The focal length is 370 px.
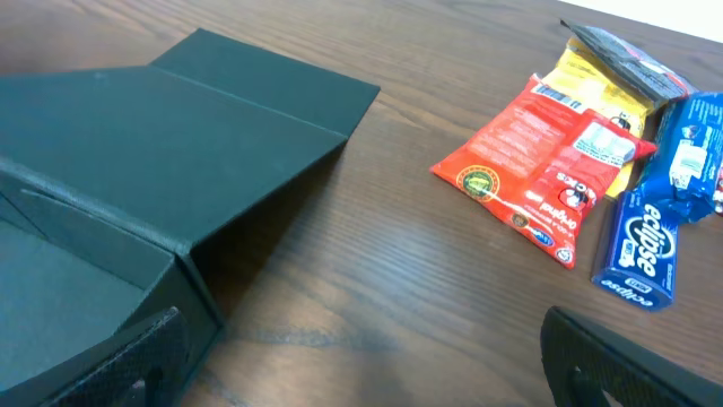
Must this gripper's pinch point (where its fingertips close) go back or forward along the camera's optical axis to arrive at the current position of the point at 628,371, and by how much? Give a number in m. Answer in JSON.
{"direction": "back", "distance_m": 0.029}

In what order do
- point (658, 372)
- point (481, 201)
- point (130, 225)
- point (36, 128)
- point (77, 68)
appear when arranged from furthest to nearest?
point (77, 68), point (481, 201), point (36, 128), point (130, 225), point (658, 372)

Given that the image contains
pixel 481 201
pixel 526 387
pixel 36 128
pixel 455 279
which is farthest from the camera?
pixel 481 201

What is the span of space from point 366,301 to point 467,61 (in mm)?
282

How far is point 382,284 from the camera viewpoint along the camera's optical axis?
222 mm

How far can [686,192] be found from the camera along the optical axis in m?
0.24

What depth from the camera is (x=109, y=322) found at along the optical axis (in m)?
0.19

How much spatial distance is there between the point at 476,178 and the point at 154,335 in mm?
218

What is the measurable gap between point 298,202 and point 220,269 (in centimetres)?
6.7

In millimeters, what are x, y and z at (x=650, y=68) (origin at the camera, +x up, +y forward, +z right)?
(122, 333, 268)

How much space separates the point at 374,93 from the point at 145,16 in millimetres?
254

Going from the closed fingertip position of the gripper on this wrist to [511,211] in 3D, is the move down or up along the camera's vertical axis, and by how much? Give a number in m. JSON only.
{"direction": "up", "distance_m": 0.028}

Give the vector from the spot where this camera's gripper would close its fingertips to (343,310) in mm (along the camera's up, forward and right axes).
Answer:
(-27, 116, -8)

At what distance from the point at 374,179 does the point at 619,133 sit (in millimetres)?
185

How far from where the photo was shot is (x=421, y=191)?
26.8cm

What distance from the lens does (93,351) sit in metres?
0.07

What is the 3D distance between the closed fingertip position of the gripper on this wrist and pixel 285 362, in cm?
11.4

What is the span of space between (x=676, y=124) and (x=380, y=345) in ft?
0.95

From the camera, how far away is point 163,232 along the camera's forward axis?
13.2 centimetres

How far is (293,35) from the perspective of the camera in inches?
14.81

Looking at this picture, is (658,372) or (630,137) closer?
(658,372)

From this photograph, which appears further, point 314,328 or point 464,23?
point 464,23

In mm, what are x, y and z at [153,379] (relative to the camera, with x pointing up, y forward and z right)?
(-40, 83, -47)

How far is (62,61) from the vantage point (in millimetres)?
318

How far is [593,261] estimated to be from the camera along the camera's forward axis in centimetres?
24.6

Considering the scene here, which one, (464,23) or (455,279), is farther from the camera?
(464,23)

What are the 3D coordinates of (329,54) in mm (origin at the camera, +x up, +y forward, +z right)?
(145, 361, -29)
